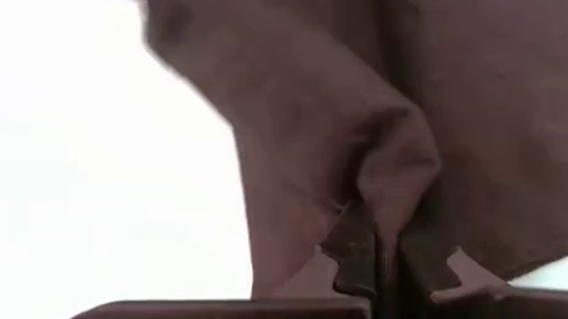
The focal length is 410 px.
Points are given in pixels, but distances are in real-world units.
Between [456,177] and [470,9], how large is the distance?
5.5 cm

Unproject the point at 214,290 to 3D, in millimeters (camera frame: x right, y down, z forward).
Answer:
(-25, 49, 156)

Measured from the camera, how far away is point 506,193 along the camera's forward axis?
11.4cm

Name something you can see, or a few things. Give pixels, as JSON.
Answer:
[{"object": "towel", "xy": [400, 172]}]

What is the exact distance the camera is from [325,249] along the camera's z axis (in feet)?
0.242

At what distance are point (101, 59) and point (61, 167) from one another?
0.053m

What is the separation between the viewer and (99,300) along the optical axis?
0.603ft

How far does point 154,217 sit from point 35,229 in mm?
72

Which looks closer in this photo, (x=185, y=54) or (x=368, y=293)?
(x=368, y=293)

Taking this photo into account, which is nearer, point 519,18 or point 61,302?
point 519,18

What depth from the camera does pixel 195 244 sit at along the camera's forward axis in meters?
0.159

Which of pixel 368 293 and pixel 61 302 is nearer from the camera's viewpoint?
pixel 368 293

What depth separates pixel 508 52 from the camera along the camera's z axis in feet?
0.383

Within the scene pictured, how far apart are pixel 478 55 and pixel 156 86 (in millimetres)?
118

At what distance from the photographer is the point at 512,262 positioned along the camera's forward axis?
0.111 meters

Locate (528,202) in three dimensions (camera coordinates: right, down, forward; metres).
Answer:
(0.072, 0.013, 0.111)

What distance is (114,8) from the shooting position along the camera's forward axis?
0.170 metres

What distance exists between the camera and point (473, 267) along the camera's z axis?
6.5 centimetres
